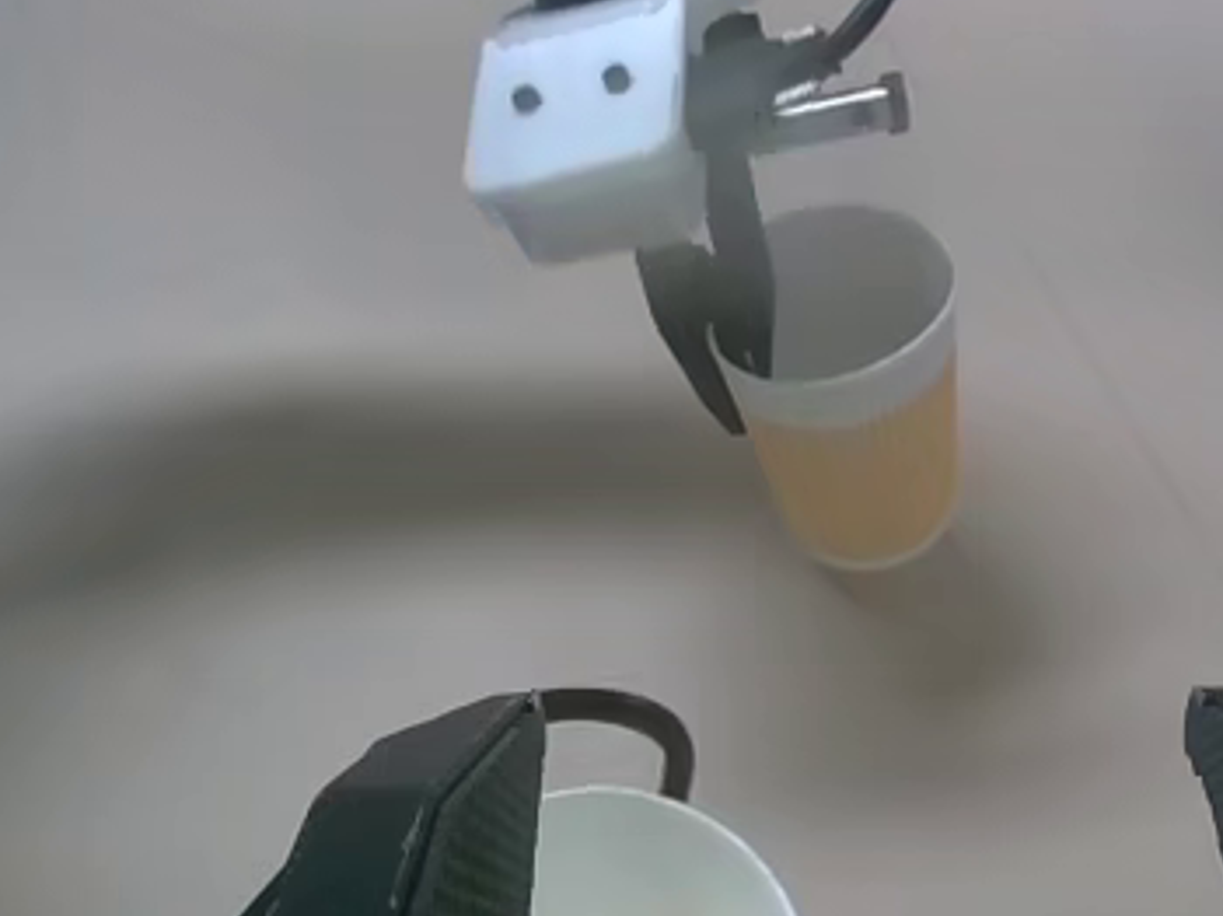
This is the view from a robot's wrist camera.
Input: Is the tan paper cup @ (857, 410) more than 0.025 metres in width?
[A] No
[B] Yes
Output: [B] Yes
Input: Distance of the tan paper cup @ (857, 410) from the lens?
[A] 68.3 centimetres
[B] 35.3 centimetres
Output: [B] 35.3 centimetres
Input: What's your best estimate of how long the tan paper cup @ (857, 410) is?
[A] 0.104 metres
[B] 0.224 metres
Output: [A] 0.104 metres
